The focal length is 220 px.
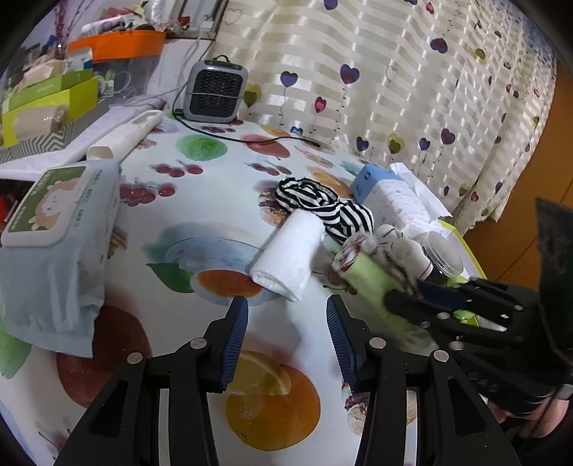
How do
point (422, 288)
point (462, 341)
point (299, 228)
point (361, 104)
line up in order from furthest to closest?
point (361, 104) → point (299, 228) → point (422, 288) → point (462, 341)

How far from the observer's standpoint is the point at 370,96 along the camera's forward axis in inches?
20.50

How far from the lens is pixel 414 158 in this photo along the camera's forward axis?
646mm

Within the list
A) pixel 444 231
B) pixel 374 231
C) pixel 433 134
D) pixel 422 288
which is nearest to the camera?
pixel 422 288

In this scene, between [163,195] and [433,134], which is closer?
[163,195]

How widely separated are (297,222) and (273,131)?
341mm

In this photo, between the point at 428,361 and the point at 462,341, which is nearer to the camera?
the point at 428,361

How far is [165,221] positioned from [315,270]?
0.499ft

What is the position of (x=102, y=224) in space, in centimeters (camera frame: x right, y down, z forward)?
(-13.2, -1.4, 11.8)

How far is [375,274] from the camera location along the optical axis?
0.153 m

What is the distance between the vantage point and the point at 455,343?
8.7cm

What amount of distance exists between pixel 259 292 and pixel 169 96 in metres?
0.629

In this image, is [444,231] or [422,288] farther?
[444,231]

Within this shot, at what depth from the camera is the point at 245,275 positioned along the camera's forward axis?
18.1 cm

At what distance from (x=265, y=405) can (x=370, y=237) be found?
0.470 ft

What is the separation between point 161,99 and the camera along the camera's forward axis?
0.460 meters

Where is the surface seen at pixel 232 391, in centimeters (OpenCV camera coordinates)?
(-3.4, 9.5, 11.5)

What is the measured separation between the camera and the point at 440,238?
0.780 ft

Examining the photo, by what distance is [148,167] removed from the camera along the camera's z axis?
23.2 cm

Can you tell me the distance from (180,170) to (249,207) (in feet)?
0.349

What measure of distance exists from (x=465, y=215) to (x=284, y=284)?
3.629 ft

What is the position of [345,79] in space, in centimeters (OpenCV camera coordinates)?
(17.7, -48.8, 50.5)

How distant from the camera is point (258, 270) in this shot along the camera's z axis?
6.66 inches
